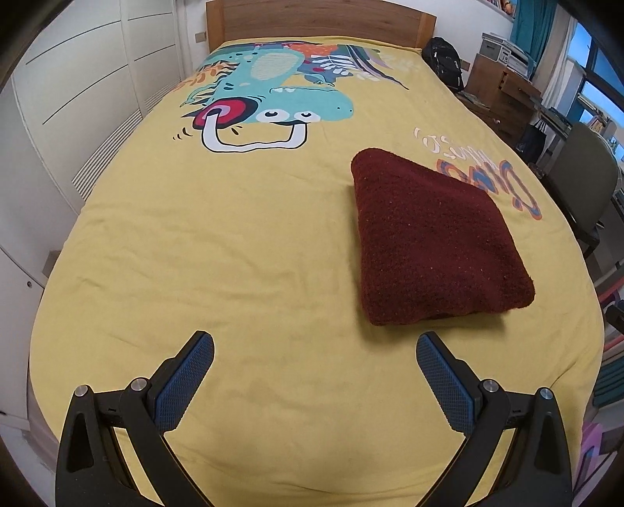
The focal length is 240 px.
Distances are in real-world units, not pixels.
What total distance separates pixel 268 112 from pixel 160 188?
13.52 inches

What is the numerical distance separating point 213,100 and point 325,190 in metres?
0.576

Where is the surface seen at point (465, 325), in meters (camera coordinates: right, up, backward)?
(0.206, -0.084, -0.281)

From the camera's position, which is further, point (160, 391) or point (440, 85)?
point (440, 85)

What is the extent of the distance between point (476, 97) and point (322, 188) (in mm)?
1962

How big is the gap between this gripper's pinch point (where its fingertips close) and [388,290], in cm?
13.3

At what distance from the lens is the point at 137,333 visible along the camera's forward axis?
24.5 centimetres

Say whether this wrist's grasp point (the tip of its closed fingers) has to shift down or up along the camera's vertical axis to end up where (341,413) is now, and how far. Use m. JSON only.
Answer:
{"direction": "down", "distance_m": 0.127}

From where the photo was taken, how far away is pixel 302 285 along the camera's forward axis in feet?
0.987

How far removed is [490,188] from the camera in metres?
0.437

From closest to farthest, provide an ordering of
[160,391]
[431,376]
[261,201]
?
[160,391]
[431,376]
[261,201]

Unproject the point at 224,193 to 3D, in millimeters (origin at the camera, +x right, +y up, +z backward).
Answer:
(-153, 117, -369)

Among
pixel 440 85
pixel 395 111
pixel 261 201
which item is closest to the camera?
pixel 261 201

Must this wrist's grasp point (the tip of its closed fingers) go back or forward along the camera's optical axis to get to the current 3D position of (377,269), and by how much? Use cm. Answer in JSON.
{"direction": "forward", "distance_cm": 11.9}

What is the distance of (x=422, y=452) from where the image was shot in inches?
7.81

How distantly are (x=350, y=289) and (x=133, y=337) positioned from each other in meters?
0.296

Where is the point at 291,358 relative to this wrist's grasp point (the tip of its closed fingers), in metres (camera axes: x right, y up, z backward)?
(-0.028, -0.070, -0.125)

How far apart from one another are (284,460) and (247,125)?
0.627 meters

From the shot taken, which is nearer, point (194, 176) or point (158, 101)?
point (194, 176)

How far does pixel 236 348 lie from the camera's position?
254mm

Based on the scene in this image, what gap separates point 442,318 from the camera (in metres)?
0.284

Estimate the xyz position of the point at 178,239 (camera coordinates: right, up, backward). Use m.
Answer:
(-0.208, 0.038, -0.322)

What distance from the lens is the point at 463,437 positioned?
0.203 m

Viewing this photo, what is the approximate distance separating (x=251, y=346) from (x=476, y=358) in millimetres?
292

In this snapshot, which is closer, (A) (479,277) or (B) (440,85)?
(A) (479,277)

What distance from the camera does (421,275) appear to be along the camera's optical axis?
9.46 inches

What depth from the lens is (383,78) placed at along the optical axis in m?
0.822
